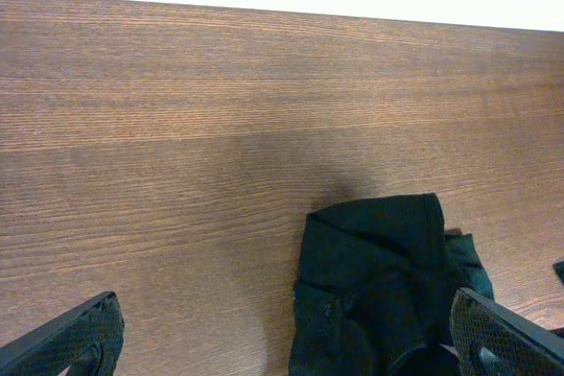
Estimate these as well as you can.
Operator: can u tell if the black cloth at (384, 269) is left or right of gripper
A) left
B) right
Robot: B)
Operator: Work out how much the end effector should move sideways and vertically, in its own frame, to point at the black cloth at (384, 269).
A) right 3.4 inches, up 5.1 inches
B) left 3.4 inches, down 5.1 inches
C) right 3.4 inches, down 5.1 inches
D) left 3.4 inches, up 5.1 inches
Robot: C)
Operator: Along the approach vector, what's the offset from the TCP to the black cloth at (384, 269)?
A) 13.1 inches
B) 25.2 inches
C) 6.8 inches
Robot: C)
